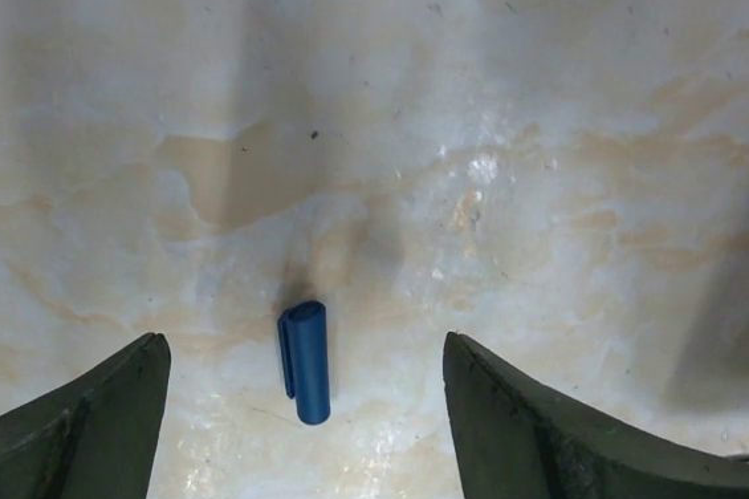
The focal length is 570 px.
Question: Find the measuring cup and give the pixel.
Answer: No measuring cup visible

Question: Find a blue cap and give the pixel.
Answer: x=305, y=368

